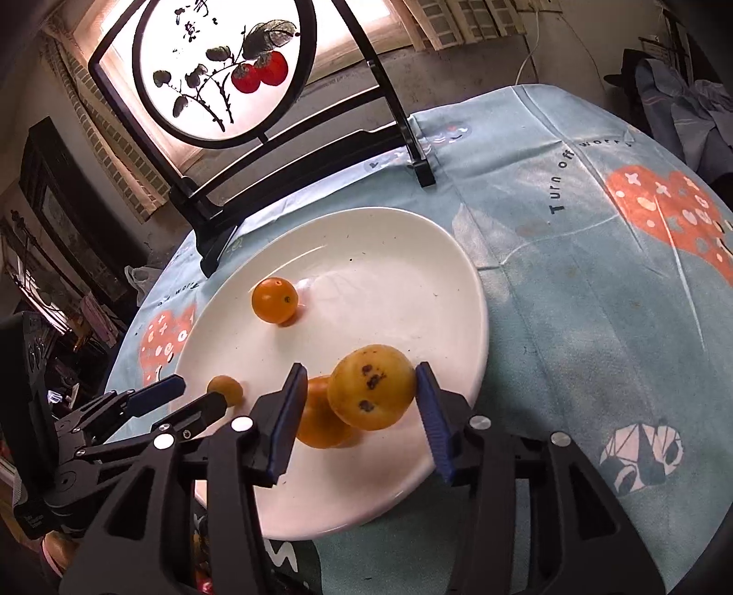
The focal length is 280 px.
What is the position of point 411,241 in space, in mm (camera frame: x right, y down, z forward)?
(36, -42, 204)

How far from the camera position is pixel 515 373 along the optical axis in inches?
4.93

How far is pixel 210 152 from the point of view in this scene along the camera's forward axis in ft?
2.92

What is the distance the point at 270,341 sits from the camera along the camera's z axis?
22.6cm

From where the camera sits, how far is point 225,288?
0.27 meters

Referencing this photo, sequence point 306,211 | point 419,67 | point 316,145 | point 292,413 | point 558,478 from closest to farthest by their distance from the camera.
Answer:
point 558,478, point 292,413, point 306,211, point 419,67, point 316,145

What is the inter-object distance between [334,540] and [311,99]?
103.9 cm

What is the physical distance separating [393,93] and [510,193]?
0.17 metres

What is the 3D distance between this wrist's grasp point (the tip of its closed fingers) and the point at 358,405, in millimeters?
25

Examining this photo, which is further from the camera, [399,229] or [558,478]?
[399,229]

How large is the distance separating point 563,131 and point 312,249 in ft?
1.02

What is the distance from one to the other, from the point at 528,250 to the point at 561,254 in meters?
0.02

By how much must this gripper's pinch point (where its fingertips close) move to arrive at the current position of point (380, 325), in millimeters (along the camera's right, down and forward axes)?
(11, -19, 57)

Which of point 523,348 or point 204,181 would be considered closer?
point 523,348

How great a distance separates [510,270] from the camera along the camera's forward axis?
161 mm

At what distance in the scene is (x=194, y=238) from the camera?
56.9cm

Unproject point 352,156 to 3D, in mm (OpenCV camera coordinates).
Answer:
(-14, -181, 327)

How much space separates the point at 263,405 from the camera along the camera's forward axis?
0.09 metres

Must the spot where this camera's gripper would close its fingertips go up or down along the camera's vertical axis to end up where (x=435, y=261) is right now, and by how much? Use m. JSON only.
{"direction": "up", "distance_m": 0.061}

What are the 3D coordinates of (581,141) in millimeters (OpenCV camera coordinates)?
(227, -163, 191)

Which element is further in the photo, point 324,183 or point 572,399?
point 324,183

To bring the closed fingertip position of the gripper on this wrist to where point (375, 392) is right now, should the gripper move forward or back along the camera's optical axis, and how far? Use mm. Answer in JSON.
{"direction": "back", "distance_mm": 25}

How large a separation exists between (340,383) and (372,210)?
0.526ft

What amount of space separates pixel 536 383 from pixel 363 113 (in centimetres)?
94.6

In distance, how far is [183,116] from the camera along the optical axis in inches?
11.23

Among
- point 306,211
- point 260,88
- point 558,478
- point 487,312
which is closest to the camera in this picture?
point 558,478

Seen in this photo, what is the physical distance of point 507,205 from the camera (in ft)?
0.64
